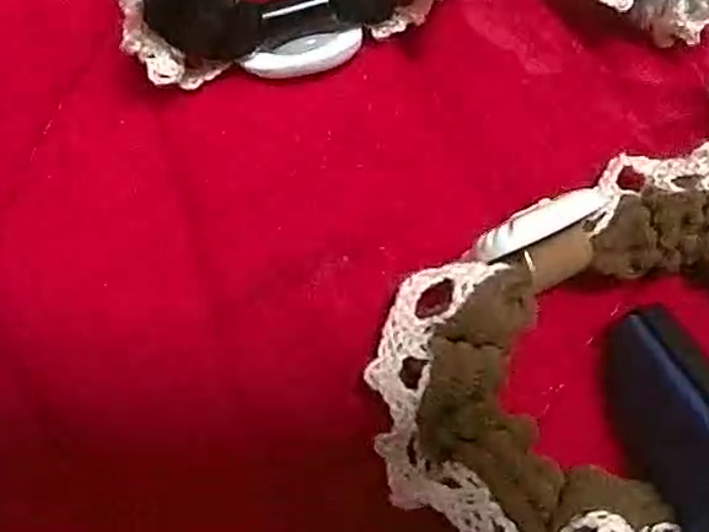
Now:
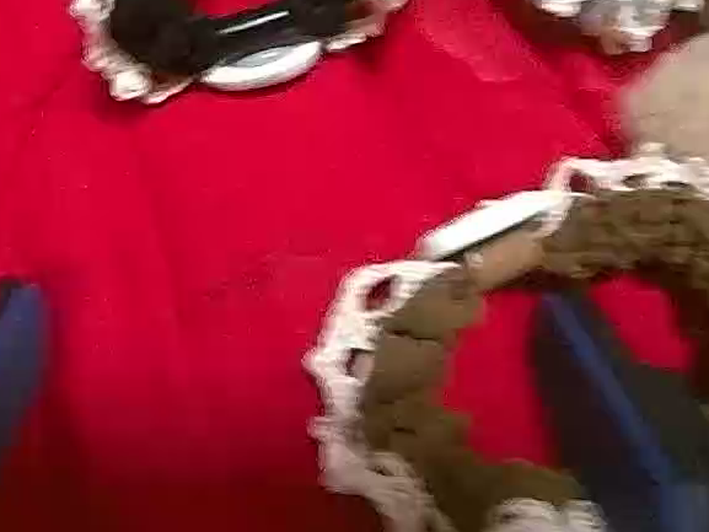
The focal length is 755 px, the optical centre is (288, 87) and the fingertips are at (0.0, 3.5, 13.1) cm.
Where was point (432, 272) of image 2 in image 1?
[486, 274]
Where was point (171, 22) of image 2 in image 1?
[210, 5]
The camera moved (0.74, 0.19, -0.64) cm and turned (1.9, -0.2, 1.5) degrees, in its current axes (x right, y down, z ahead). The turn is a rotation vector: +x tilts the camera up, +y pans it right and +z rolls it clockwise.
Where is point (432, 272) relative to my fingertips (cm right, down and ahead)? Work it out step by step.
Match in image 1: (486, 274)
Lens distortion: small
Corrected for the turn = (486, 274) rotated by (-1.9, 0.2, -1.5) degrees = (496, 296)
Shift in x = 496 - 432 = 64 px
Pixels from centre = 496 - 288 = 208 px
Depth = (focal length * move right - pixels from centre * move ahead) / shift = (755 * 0.74 - 208 * (-0.64)) / 64 = (558.7 - (-133.12)) / 64 = 691.82 / 64 = 10.8 cm
Right of the camera = (x - centre x) * depth / focal length = (432 - 288) * 10.8 / 755 = 2.1 cm
Down from the camera = (y - centre y) * depth / focal length = (272 - 87) * 10.8 / 755 = 2.6 cm
From the fingertips = (right, down, depth) - fingertips = (2.1, 2.6, 10.8) - (0.0, 3.5, 13.1) = (2.1, -0.9, -2.3) cm
Between the fingers? maybe
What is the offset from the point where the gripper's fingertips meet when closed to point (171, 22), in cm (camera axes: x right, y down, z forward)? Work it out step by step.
Match in image 1: (210, 5)
Lens distortion: small
Corrected for the turn = (210, 5) rotated by (-1.9, 0.2, -1.5) degrees = (211, 32)
Shift in x = 211 - 171 = 40 px
Pixels from centre = 211 - 288 = -77 px
Depth = (focal length * move right - pixels from centre * move ahead) / shift = (755 * 0.74 - (-77) * (-0.64)) / 40 = (558.7 - 49.28) / 40 = 509.42 / 40 = 12.7 cm
Right of the camera = (x - centre x) * depth / focal length = (171 - 288) * 12.7 / 755 = -2.0 cm
Down from the camera = (y - centre y) * depth / focal length = (22 - 87) * 12.7 / 755 = -1.1 cm
From the fingertips = (right, down, depth) - fingertips = (-2.0, -1.1, 12.7) - (0.0, 3.5, 13.1) = (-2.0, -4.6, -0.4) cm
Between the fingers? no
